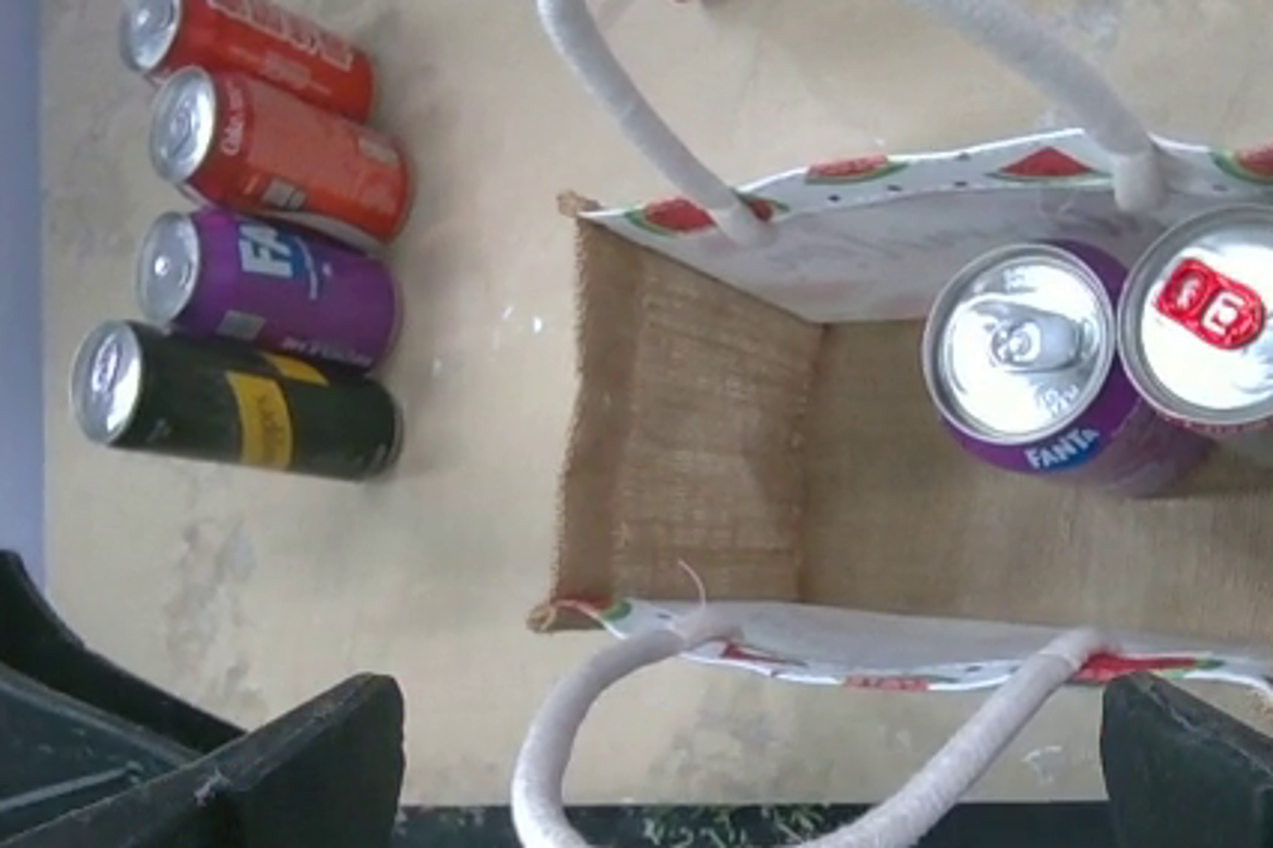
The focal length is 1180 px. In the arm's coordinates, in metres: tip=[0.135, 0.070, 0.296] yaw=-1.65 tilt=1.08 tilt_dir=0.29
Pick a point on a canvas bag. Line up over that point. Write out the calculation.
Canvas bag: at (778, 515)
Spot straight below the gripper: (1244, 673)
Gap right in the image ~ -0.159 m
Gap up in the image ~ 0.061 m
Image right, in the arm's axes = (cos(yaw), sin(yaw)) = (cos(-1.65), sin(-1.65)) = (-0.079, -0.997)
Image up, in the arm's axes = (-sin(yaw), cos(yaw)) = (0.997, -0.079)
Move = gap right * image right + gap up * image up = -0.159 * (-0.079, -0.997) + 0.061 * (0.997, -0.079) = (0.073, 0.154) m
Goal = tip + move = (0.135, 0.070) + (0.073, 0.154) = (0.208, 0.224) m
Length of the move = sqrt(0.073**2 + 0.154**2) = 0.170 m
Lined up to begin with (within 0.02 m)? 0.170 >= 0.02, so no
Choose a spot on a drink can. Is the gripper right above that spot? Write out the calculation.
Drink can: at (153, 392)
Spot straight below the gripper: (1244, 673)
Gap right in the image ~ -0.410 m
Gap up in the image ~ 0.122 m
Image right, in the arm's axes = (cos(yaw), sin(yaw)) = (cos(-1.65), sin(-1.65)) = (-0.079, -0.997)
Image up, in the arm's axes = (-sin(yaw), cos(yaw)) = (0.997, -0.079)
Move = gap right * image right + gap up * image up = -0.410 * (-0.079, -0.997) + 0.122 * (0.997, -0.079) = (0.154, 0.399) m
Goal = tip + move = (0.135, 0.070) + (0.154, 0.399) = (0.289, 0.469) m
Length of the move = sqrt(0.154**2 + 0.399**2) = 0.428 m
Lined up (within 0.02 m)? 0.428 >= 0.02, so no
